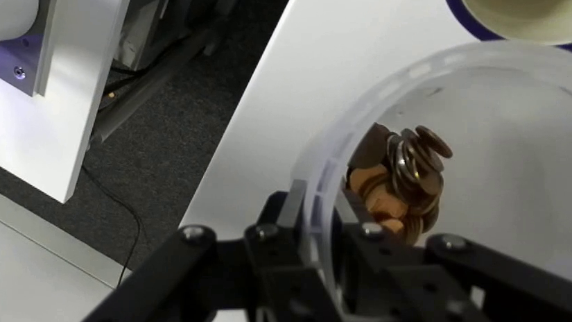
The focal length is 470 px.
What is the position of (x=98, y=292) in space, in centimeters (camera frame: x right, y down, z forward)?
(-78.3, 55.3, 191.1)

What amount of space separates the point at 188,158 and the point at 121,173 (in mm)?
313

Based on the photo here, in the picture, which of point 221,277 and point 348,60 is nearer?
point 221,277

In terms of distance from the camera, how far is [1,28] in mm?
494

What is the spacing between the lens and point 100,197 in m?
1.826

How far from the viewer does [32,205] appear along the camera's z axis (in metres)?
1.968

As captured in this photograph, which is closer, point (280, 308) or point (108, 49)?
point (280, 308)

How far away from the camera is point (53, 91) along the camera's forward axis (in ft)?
1.959

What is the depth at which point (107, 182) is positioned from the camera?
5.802ft

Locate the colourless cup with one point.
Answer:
[514, 174]

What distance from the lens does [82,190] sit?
1830 millimetres

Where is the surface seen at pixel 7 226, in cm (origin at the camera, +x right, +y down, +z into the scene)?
(-117.5, 28.1, 187.3)

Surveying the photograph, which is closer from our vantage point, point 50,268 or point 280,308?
point 280,308

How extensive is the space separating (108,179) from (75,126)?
3.960ft

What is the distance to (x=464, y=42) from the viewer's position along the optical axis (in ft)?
1.035

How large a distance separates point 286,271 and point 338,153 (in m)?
0.065

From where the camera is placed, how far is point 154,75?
0.905 m

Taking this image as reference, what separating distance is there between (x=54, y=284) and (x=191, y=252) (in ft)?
6.529
